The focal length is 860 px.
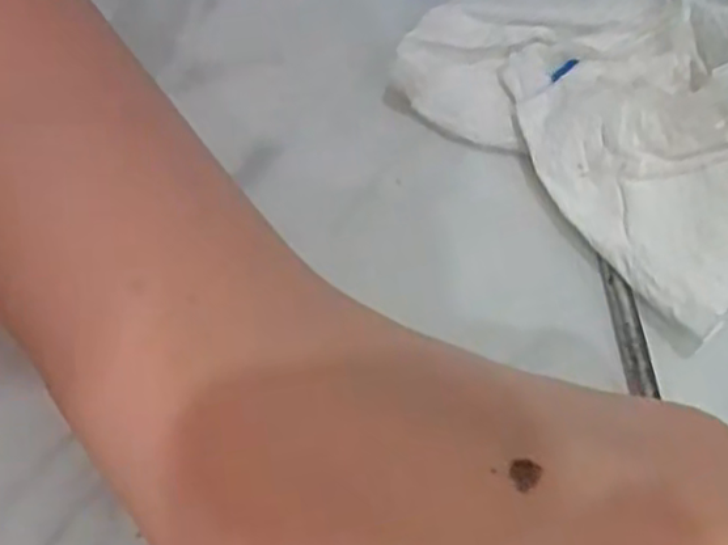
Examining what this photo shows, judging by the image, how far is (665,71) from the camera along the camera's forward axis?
196 millimetres

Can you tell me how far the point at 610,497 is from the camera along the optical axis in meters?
0.110

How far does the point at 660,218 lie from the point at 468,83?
0.055 metres

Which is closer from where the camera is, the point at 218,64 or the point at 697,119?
the point at 697,119

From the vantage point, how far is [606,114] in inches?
7.48

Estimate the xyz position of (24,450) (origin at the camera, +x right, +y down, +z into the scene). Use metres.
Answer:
(-0.068, 0.035, 0.176)

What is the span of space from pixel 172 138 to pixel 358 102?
0.060m

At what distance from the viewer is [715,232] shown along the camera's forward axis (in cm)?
18.5

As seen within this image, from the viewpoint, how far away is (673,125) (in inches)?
7.32

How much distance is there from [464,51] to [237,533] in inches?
5.04

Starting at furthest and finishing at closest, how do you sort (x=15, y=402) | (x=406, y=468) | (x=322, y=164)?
(x=322, y=164) > (x=15, y=402) > (x=406, y=468)

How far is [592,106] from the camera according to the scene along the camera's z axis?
191 mm

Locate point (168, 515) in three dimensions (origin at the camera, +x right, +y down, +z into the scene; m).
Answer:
(-0.028, 0.035, 0.126)

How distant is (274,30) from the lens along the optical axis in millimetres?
212

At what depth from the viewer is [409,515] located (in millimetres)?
112

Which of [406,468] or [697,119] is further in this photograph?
[697,119]

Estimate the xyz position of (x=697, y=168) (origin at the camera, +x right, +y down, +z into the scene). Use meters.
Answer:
(0.073, -0.023, 0.185)

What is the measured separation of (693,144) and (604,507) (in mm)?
102

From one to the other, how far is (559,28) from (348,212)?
0.223 ft

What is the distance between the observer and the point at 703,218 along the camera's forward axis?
185mm

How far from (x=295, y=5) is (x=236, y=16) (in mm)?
15

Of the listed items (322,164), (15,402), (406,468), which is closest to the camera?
(406,468)

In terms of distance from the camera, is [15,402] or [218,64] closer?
[15,402]
